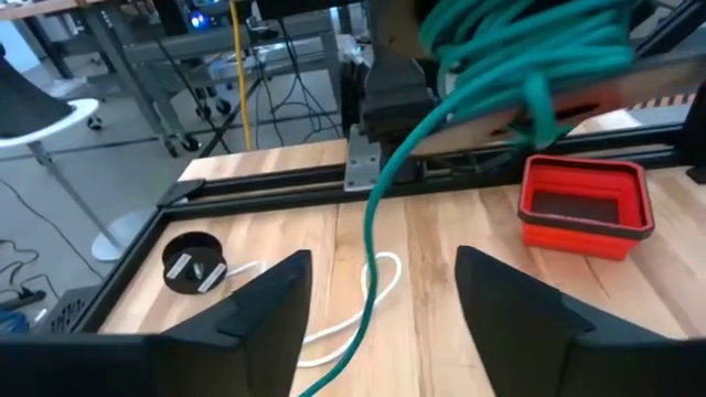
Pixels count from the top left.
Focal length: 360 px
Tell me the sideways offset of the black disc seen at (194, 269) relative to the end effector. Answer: left 192 millimeters
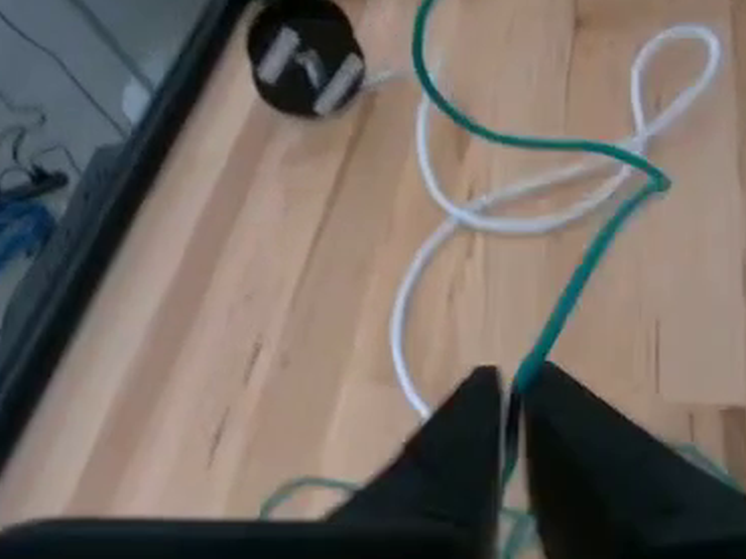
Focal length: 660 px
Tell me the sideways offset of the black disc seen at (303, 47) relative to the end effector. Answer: left 102 millimeters
